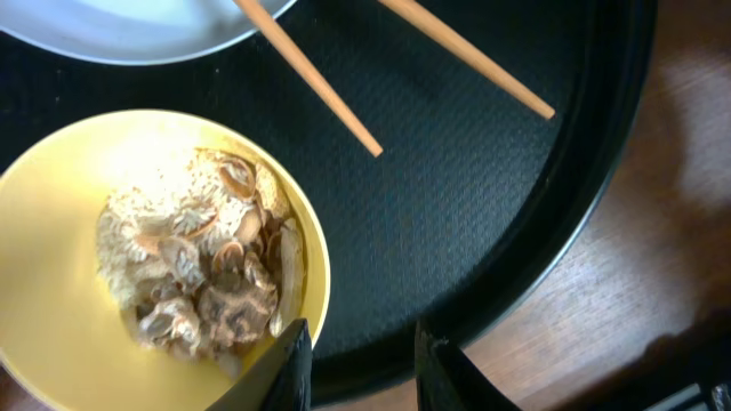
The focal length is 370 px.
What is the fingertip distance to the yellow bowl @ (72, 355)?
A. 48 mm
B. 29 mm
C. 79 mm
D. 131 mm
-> D
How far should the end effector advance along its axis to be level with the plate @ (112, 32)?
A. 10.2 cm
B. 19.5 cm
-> A
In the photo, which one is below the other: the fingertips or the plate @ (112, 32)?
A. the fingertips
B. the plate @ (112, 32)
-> A
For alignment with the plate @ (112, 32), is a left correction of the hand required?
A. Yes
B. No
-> A
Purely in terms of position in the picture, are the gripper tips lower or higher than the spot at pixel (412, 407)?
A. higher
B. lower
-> A
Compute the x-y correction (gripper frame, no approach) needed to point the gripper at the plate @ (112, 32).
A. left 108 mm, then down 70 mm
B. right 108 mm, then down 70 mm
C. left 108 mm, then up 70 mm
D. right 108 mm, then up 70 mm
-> C
